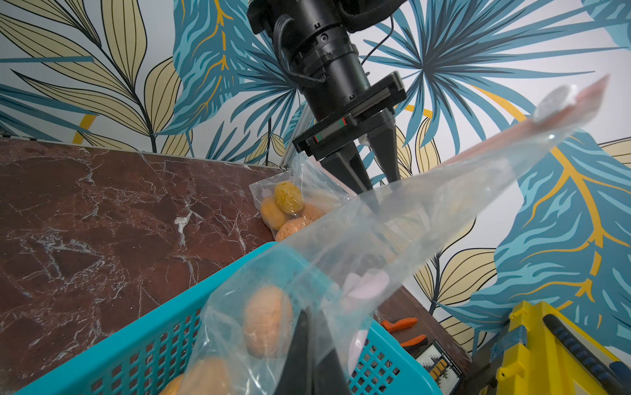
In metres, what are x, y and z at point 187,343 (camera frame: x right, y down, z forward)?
(-0.117, 0.132, 0.211)

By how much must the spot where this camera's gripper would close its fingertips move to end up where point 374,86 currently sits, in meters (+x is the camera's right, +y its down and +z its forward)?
(0.048, -0.126, 0.069)

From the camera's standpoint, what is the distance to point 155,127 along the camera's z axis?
1.871ft

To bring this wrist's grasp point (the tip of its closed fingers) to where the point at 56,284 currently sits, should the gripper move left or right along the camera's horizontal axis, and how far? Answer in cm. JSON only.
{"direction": "left", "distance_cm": 28.5}

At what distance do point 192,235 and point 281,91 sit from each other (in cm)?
52.7

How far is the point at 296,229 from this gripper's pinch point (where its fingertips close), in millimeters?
340

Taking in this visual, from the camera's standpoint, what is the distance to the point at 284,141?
869 millimetres

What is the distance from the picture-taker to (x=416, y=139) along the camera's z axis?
1.984 feet

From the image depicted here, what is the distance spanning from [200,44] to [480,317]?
885 mm

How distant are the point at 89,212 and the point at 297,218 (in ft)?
1.09

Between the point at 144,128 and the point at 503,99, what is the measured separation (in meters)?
0.85

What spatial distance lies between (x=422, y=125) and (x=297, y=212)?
41.1cm

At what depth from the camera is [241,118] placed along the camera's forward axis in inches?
27.60

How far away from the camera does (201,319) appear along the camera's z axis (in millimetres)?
209

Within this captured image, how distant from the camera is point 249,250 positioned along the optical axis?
1.404ft

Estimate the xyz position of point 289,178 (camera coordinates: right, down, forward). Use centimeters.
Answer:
(-5.1, -3.9, 55.8)

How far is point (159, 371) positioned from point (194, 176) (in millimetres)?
411

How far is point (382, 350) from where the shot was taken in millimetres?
265

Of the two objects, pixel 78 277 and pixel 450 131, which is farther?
pixel 450 131

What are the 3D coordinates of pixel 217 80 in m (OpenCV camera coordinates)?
(-0.247, -0.286, 0.592)

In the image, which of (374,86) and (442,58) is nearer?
(374,86)

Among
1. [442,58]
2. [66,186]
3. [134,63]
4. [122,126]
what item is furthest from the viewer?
[442,58]

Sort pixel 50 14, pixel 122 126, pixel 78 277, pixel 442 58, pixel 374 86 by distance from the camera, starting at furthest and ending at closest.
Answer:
pixel 442 58 → pixel 122 126 → pixel 50 14 → pixel 78 277 → pixel 374 86

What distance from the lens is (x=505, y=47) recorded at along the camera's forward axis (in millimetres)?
488

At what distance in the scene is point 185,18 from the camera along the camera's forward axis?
480 mm

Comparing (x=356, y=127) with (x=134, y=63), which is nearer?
(x=356, y=127)

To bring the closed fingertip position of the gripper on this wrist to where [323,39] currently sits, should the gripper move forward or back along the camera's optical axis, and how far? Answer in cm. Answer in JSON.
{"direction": "forward", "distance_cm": 7.9}
